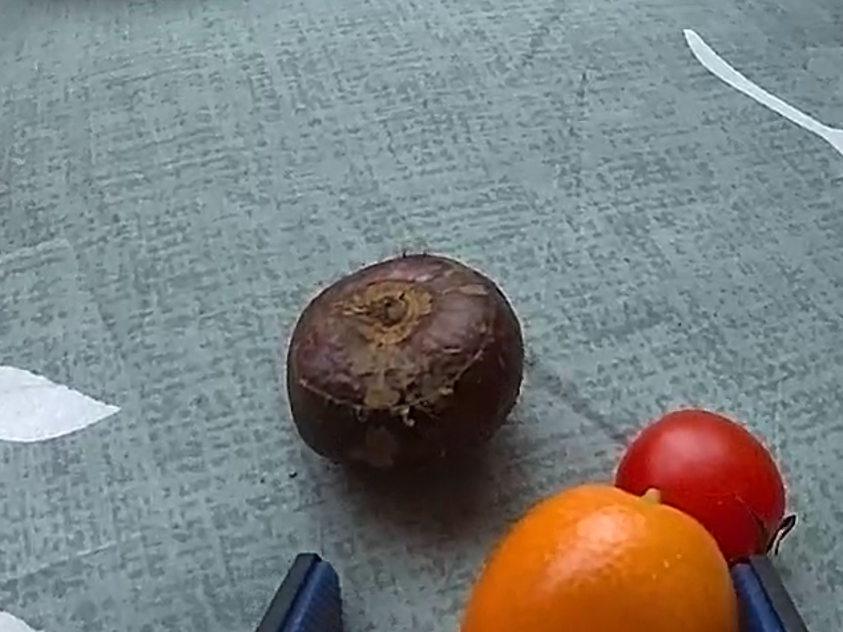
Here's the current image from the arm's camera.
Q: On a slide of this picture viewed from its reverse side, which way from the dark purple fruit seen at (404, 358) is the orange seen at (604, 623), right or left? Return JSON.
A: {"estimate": "left"}
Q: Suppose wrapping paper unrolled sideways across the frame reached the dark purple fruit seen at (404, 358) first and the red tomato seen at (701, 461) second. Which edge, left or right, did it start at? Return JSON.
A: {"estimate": "left"}
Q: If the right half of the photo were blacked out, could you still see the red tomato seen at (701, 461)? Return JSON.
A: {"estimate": "no"}
